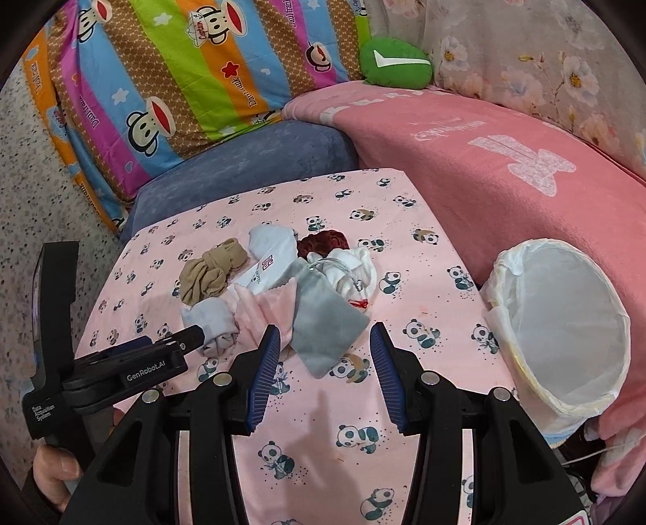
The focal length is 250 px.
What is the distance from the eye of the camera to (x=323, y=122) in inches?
28.31

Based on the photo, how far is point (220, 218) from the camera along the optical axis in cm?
43.1

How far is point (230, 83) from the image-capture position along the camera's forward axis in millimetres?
676

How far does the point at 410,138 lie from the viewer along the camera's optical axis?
1.501 feet

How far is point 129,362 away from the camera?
0.329 feet

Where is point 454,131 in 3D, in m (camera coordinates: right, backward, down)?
(0.292, -0.442, -0.314)

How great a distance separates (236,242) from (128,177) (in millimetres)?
769

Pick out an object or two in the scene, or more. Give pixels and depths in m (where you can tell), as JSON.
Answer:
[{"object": "lined bin", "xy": [561, 323]}, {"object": "grey pouch", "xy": [327, 319], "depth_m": 0.214}]

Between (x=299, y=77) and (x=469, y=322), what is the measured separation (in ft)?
3.48

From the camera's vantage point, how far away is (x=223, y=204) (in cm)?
46.8

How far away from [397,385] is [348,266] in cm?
14.2

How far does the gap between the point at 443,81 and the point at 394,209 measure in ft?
3.29

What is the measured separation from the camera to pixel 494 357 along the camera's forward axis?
0.19 meters

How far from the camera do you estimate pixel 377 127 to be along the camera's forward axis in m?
0.53

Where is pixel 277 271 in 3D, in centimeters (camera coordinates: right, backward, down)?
(-4.7, -24.4, 0.0)

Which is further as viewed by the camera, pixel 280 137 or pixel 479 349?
pixel 280 137

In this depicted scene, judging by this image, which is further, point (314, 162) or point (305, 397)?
point (314, 162)

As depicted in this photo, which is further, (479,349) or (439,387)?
(479,349)
